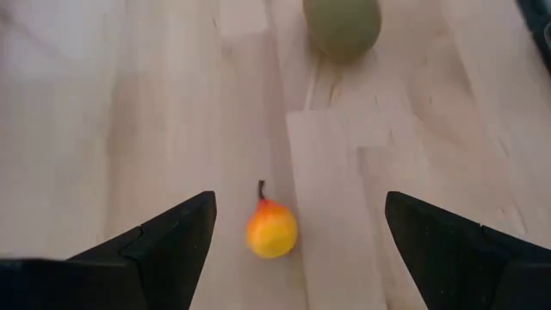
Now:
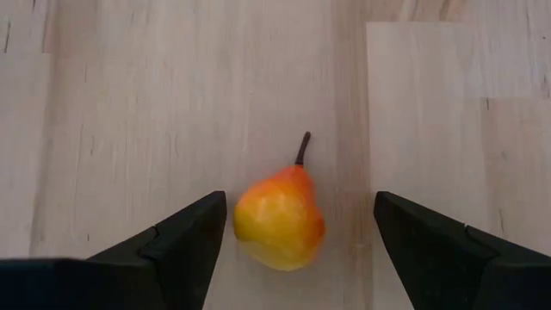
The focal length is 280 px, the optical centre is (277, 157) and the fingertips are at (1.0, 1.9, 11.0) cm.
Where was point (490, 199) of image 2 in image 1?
[370, 216]
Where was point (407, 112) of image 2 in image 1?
[316, 163]
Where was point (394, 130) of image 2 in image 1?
[310, 175]
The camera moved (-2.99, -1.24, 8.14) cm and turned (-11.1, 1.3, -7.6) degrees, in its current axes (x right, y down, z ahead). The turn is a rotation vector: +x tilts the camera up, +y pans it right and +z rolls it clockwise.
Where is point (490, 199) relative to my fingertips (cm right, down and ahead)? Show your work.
In image 1: (370, 216)
Lens distortion: small
Corrected for the turn = (370, 216) rotated by (11.1, -1.3, 7.6) degrees = (356, 172)
Shift in x = 356 - 490 = -134 px
Pixels from centre = 356 - 277 = 79 px
Depth = (focal length · move right - pixels from centre · move ahead) / shift = (280 · (-2.99) - 79 · 8.14) / (-134) = (-837.2 - 643.06) / (-134) = -1480.26 / (-134) = 11.0 cm
Right of the camera = (x - centre x) · depth / focal length = (490 - 277) · 11.0 / 280 = 8.4 cm
Down from the camera = (y - centre y) · depth / focal length = (199 - 157) · 11.0 / 280 = 1.6 cm
From the fingertips = (right, down, depth) - fingertips = (8.4, 1.6, 11.0) - (1.0, 1.9, 11.0) = (7.4, -0.3, 0.0) cm
Between the fingers? no
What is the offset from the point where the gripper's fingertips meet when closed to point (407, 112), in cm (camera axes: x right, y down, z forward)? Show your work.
In image 1: (316, 163)
Lens distortion: small
Corrected for the turn = (316, 163) rotated by (11.1, -1.3, 7.6) degrees = (312, 113)
Shift in x = 312 - 407 = -95 px
Pixels from centre = 312 - 277 = 35 px
Depth = (focal length · move right - pixels from centre · move ahead) / shift = (280 · (-2.99) - 35 · 8.14) / (-95) = (-837.2 - 284.9) / (-95) = -1122.1 / (-95) = 11.8 cm
Right of the camera = (x - centre x) · depth / focal length = (407 - 277) · 11.8 / 280 = 5.5 cm
Down from the camera = (y - centre y) · depth / focal length = (112 - 157) · 11.8 / 280 = -1.9 cm
From the fingertips = (right, down, depth) - fingertips = (5.5, -1.9, 11.8) - (1.0, 1.9, 11.0) = (4.5, -3.8, 0.8) cm
Between the fingers? no
